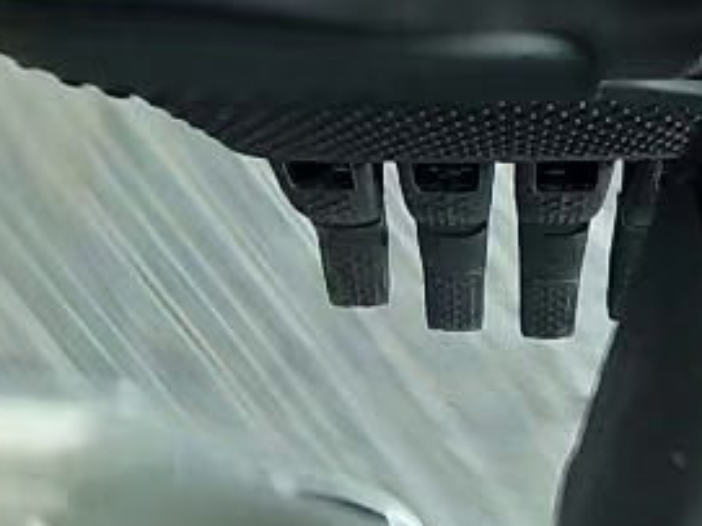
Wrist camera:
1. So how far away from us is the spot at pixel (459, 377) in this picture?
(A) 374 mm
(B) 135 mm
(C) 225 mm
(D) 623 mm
D
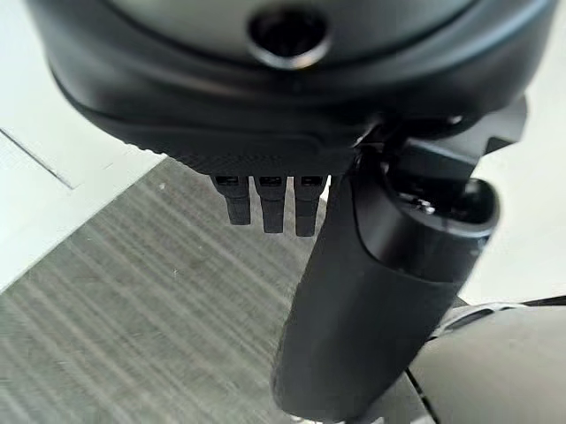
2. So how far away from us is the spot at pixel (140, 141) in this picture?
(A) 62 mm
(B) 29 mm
A
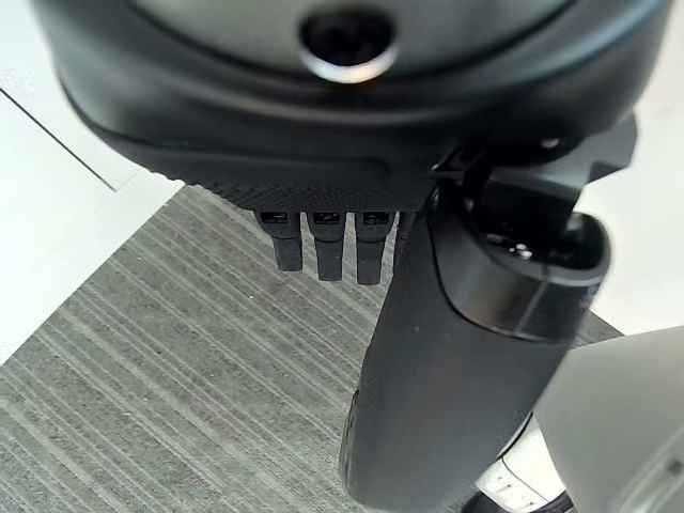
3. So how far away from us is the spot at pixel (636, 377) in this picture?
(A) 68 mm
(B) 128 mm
B
